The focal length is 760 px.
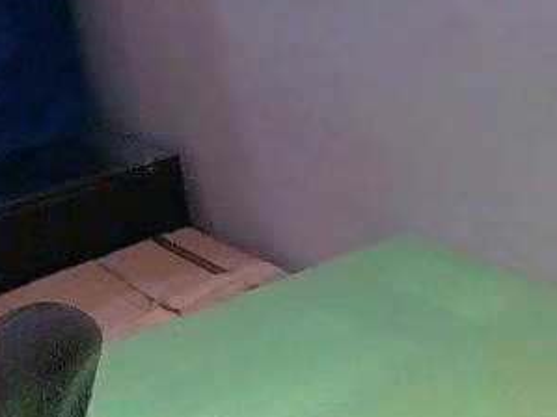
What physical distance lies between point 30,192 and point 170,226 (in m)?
0.197

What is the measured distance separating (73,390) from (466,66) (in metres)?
0.608

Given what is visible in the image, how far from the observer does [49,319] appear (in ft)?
0.292

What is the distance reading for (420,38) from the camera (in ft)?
2.248

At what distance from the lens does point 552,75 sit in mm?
594

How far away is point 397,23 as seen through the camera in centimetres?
70.0

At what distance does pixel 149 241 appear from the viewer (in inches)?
39.94

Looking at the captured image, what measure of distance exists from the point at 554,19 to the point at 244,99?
15.93 inches

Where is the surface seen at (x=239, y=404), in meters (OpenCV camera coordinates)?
(-0.027, 0.138, 0.521)

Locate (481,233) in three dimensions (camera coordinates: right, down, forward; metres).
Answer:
(0.185, 0.024, 0.696)

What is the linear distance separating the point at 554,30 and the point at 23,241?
25.34 inches

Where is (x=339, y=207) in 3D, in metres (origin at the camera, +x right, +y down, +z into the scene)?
(0.067, 0.001, 0.833)

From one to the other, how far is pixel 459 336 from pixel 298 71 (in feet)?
1.165

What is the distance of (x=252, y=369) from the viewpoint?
561mm

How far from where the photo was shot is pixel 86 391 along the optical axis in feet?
0.316

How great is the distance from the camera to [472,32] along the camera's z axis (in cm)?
64.0

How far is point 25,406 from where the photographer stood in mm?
75

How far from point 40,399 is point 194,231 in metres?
0.961
